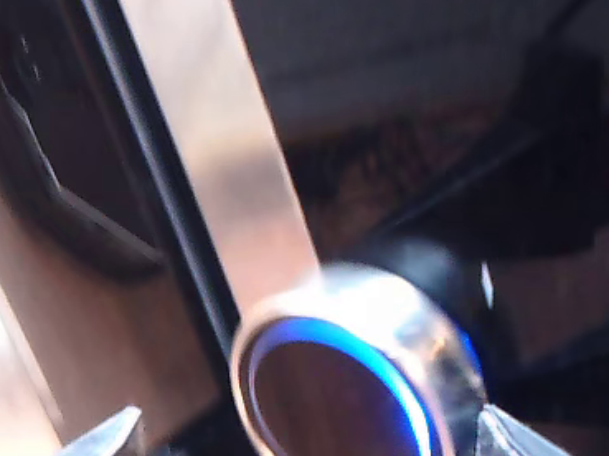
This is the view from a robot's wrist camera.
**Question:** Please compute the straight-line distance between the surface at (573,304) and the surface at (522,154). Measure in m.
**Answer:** 0.028

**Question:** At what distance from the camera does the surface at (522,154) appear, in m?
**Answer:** 0.125

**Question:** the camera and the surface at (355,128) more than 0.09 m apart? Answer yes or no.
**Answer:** yes

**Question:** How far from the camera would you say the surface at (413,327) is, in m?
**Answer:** 0.135

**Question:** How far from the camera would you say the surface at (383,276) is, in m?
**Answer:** 0.144

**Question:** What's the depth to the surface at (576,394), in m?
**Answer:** 0.136

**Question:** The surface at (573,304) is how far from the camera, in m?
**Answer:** 0.130

